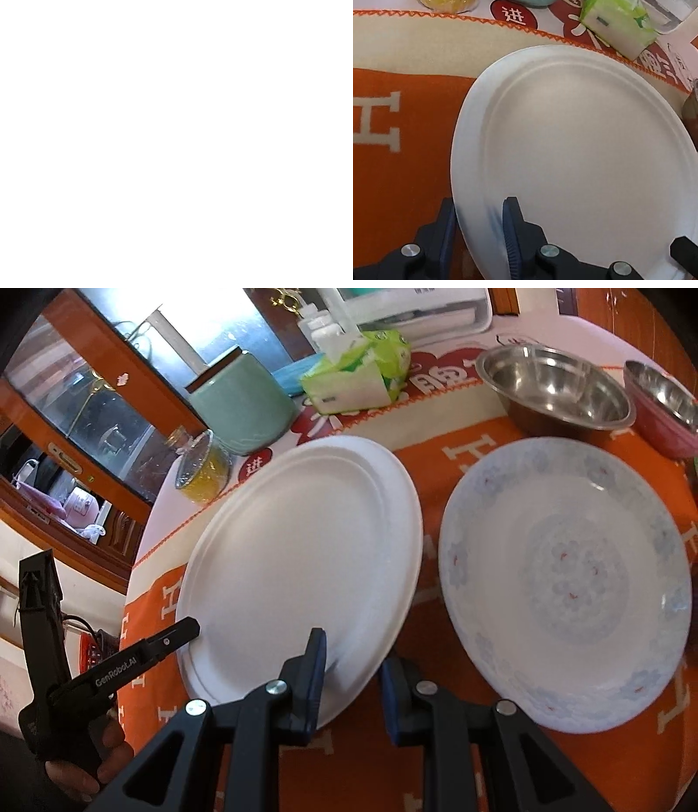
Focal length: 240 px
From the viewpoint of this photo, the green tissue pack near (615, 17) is 27.0 cm away.
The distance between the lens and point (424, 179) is 12.8 cm.
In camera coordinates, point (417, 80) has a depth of 15.1 cm.
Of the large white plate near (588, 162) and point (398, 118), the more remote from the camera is the large white plate near (588, 162).
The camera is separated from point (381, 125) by 12.7 cm.
